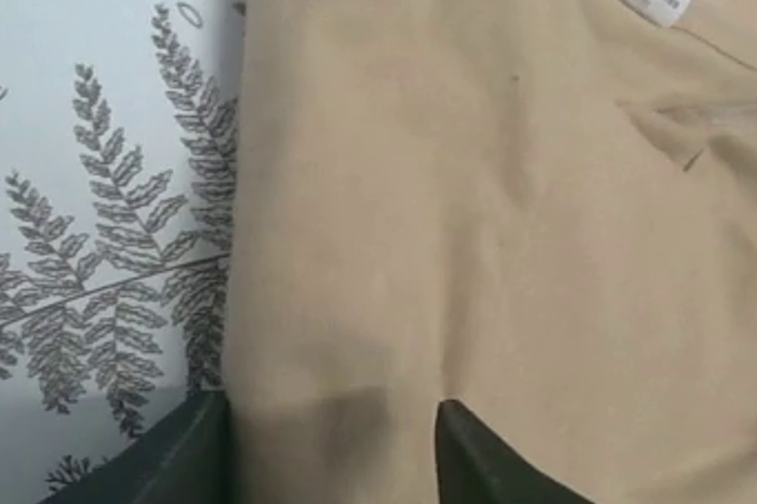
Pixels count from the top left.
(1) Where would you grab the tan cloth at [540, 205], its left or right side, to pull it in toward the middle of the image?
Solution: Left.
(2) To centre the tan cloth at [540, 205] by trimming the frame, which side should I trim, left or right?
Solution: Left.
